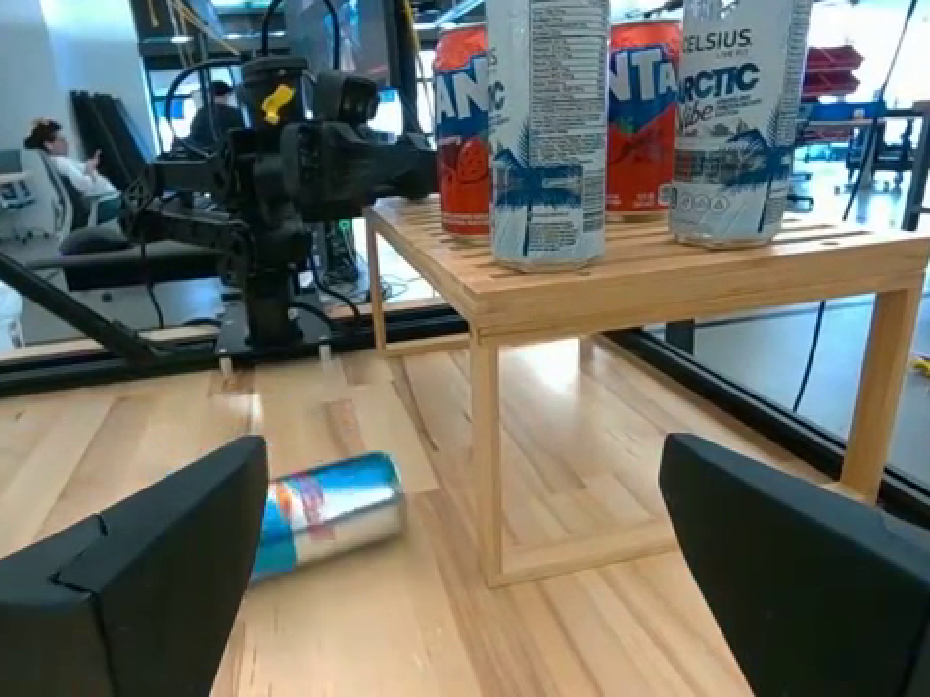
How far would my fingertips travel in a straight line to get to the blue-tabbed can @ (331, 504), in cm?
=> I'd put it at 26.7 cm.
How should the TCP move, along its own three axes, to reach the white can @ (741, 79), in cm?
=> Go 14.8 cm right, 7.1 cm up and 23.3 cm forward.
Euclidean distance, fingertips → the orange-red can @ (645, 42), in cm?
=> roughly 36.6 cm
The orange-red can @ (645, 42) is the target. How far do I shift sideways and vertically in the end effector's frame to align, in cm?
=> Go 13.1 cm right and 9.6 cm up.
